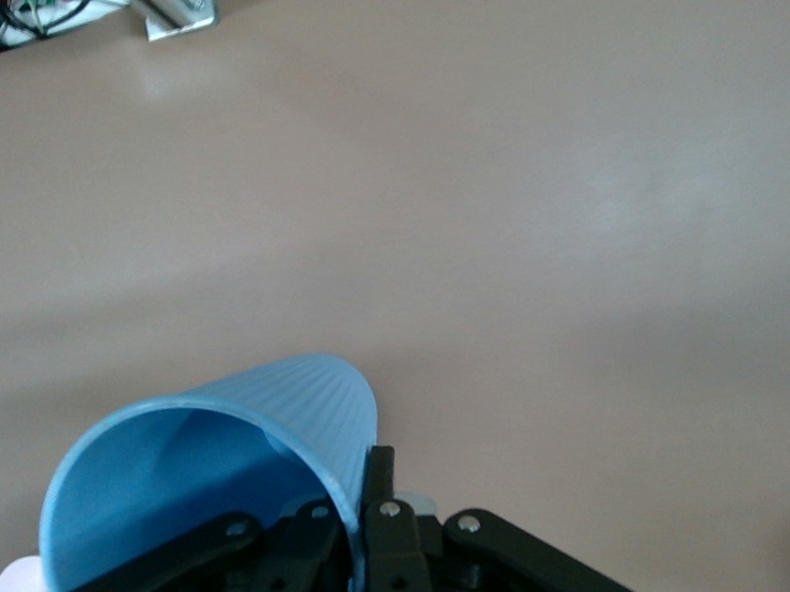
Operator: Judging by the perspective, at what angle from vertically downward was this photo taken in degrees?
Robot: 9°
